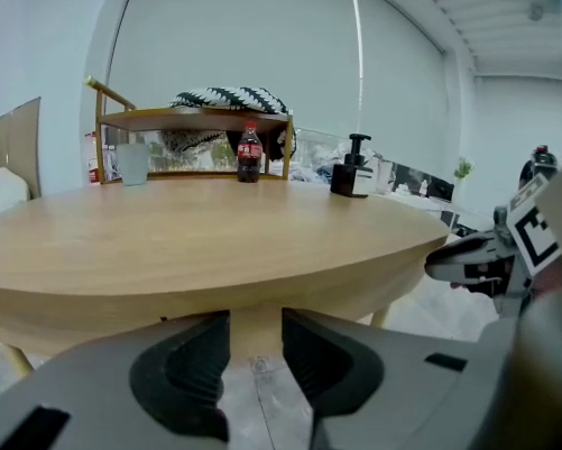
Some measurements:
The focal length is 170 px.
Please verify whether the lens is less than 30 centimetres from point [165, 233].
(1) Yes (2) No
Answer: (1)
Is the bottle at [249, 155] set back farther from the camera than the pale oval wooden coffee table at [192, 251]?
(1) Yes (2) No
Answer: (1)
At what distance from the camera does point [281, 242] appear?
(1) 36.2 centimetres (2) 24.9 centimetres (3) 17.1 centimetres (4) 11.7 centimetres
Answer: (4)
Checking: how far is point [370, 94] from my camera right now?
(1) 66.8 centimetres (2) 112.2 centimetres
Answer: (2)
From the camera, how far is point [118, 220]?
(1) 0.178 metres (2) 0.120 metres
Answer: (2)
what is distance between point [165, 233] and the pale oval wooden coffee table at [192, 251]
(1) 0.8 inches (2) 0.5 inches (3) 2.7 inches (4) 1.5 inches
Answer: (4)
